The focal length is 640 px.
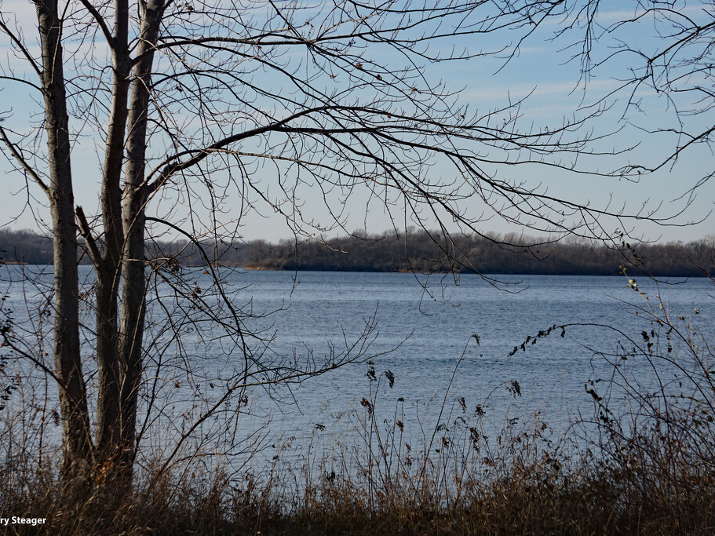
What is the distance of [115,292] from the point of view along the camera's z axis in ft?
18.8

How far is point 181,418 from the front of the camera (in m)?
9.33

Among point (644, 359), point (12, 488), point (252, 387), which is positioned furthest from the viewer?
point (644, 359)

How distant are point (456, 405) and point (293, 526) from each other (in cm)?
742

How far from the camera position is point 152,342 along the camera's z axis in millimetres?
5295

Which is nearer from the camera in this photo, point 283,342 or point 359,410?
point 359,410

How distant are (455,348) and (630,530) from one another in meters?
19.4

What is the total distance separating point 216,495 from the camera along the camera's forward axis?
5.36 metres

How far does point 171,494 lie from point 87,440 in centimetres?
84

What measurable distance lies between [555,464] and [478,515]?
1.09 meters

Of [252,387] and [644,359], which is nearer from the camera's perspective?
[252,387]

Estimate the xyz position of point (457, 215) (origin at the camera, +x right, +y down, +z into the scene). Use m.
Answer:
(0.79, -0.42, 5.06)

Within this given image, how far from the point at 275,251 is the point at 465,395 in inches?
257

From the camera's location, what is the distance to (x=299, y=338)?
23.9m

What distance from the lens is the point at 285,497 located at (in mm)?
7020

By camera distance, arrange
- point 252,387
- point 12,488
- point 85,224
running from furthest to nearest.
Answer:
point 252,387 → point 85,224 → point 12,488

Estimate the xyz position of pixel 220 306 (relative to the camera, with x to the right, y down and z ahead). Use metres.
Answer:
(-1.12, 0.32, 5.30)

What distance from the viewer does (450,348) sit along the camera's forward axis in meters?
24.2

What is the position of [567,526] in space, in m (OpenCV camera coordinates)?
(1.66, 2.04, 5.04)

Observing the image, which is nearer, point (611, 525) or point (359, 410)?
point (611, 525)

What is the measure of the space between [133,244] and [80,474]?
194cm

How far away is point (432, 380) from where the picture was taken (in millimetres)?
16824

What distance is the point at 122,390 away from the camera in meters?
5.42
